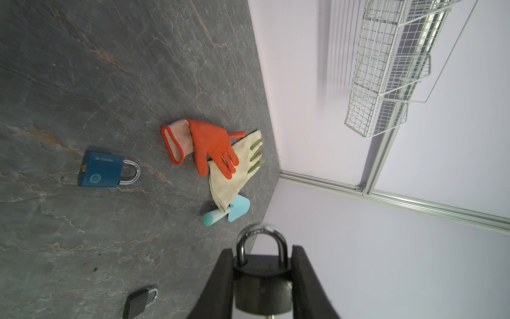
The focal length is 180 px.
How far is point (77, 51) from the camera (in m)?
0.18
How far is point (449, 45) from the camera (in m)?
0.37
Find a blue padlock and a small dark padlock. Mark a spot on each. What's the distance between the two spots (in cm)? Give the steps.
Blue padlock: pixel (101, 165), depth ≈ 20.5 cm
Small dark padlock: pixel (137, 302), depth ≈ 27.5 cm
Difference across the image ≈ 20.0 cm
Depth difference = 27.5 - 20.5 = 7.0 cm
Straight-line distance = √(difference across the image² + depth difference²) = √(20.0² + 7.0²) = 21.2 cm
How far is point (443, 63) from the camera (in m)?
0.39
